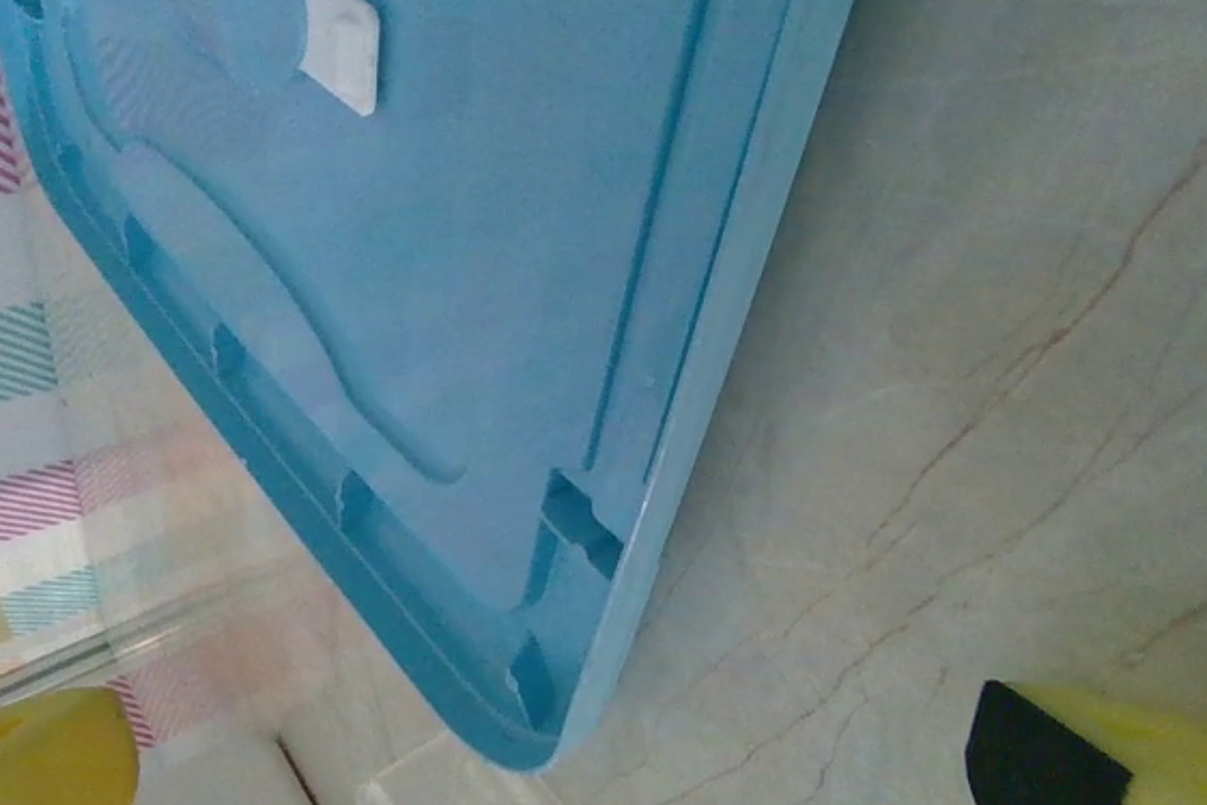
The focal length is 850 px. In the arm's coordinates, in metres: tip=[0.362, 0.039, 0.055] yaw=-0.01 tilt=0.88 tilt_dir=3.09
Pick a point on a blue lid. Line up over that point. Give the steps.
Blue lid: pixel (463, 173)
Where the gripper would land: (786, 577)
Error right in the picture ≈ -0.061 m
Error up in the picture ≈ 0.049 m
Picture right, in the arm's axes = (cos(yaw), sin(yaw)) = (cos(-0.01), sin(-0.01)) = (1.000, -0.010)
Picture up, in the arm's axes = (-sin(yaw), cos(yaw)) = (0.010, 1.000)
Move = error right * picture right + error up * picture up = -0.061 * (1.000, -0.010) + 0.049 * (0.010, 1.000) = (-0.061, 0.050) m
New position = tip + move = (0.362, 0.039) + (-0.061, 0.050) = (0.301, 0.089) m
Distance to move = sqrt((-0.061)^2 + 0.050^2) = 0.079 m
Lined up to begin with (within 0.02 m)? 0.079 >= 0.02, so no
